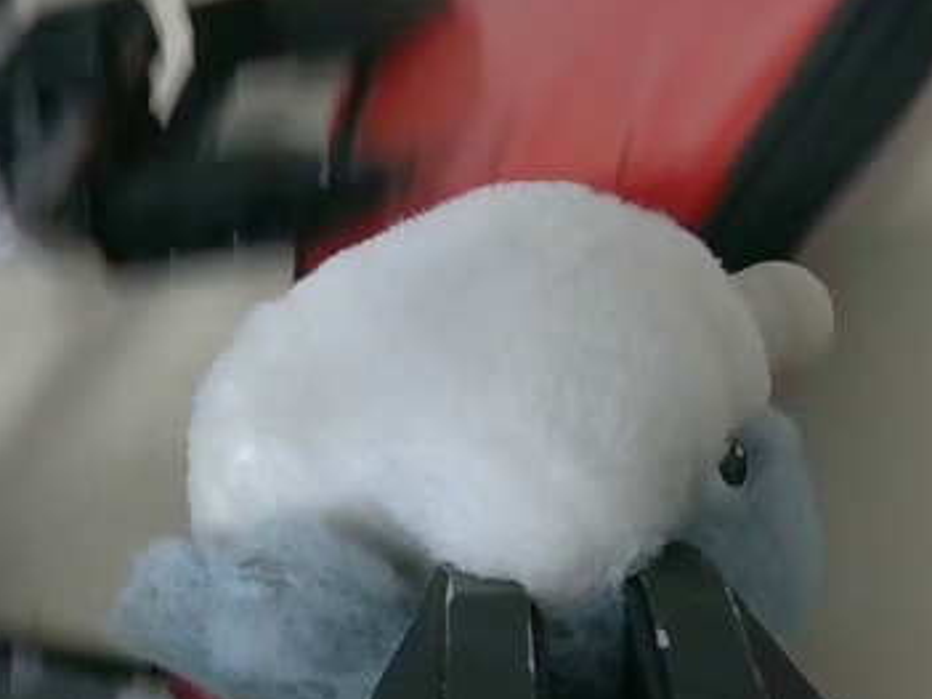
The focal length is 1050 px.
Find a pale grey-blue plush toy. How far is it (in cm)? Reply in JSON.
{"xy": [513, 386], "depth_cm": 9.0}
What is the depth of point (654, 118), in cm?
19.7
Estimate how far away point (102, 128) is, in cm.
24.3
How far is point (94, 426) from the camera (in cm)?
33.9
